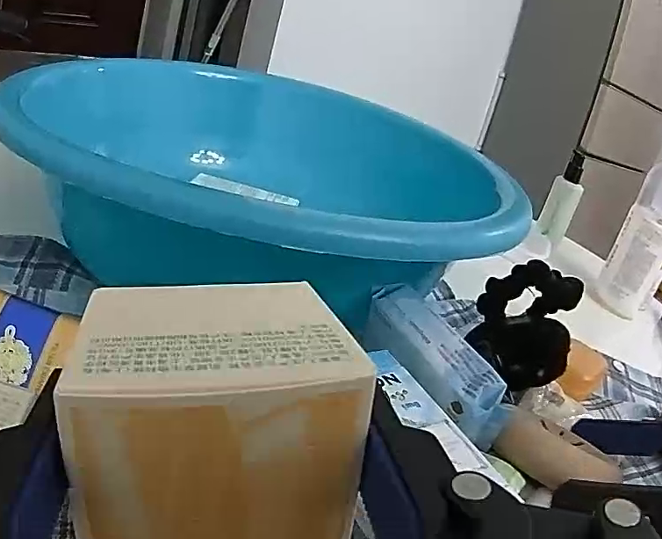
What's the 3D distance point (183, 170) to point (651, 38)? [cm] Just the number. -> 174.5
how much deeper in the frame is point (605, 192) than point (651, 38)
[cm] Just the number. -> 27.7
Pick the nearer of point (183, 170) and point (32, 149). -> point (32, 149)
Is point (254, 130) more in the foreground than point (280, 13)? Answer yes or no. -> Yes
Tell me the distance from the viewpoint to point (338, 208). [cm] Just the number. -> 46.2
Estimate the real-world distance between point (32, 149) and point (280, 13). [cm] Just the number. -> 148.2
